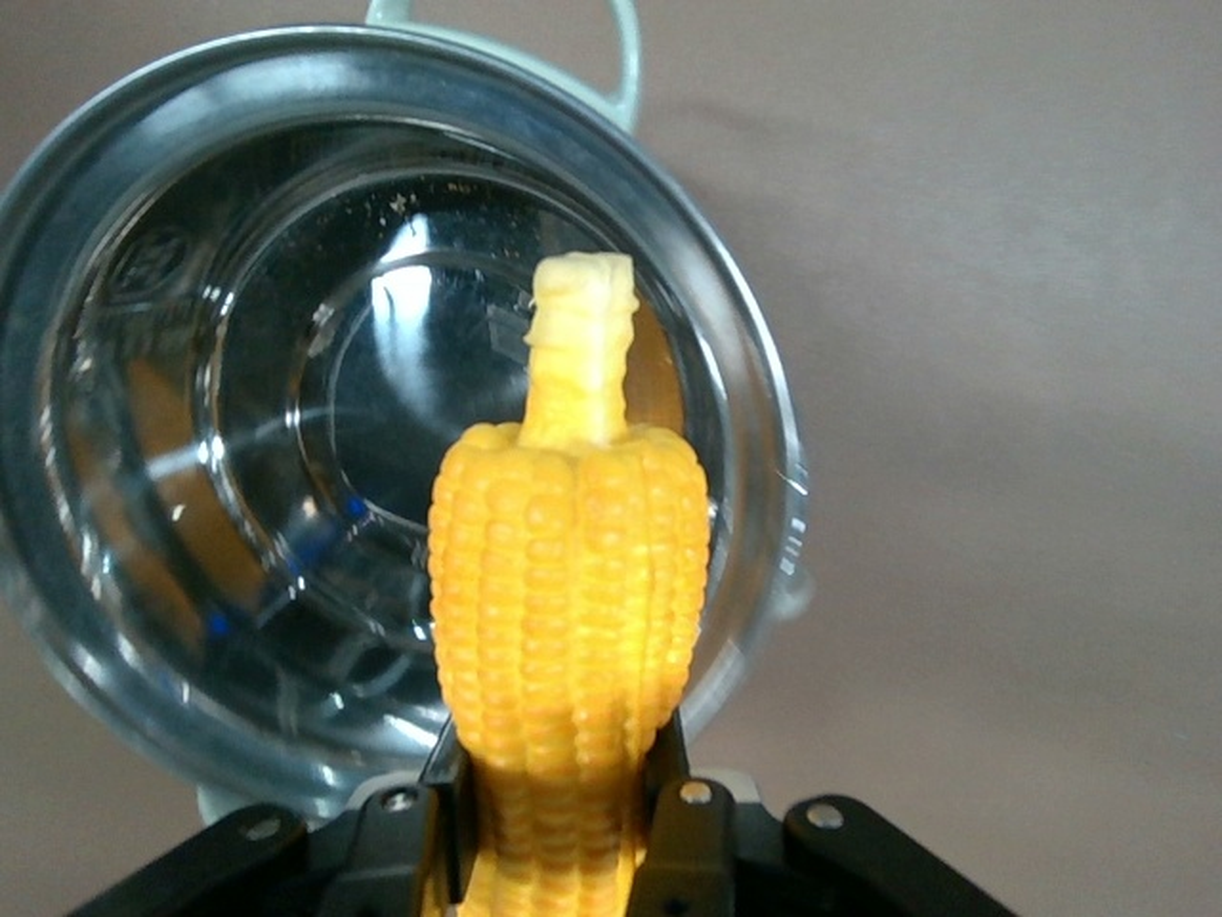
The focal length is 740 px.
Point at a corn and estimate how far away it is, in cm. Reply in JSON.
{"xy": [569, 514], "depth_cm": 12.3}
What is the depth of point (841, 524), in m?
0.34
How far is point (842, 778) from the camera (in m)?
0.38
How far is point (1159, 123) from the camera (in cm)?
28.6
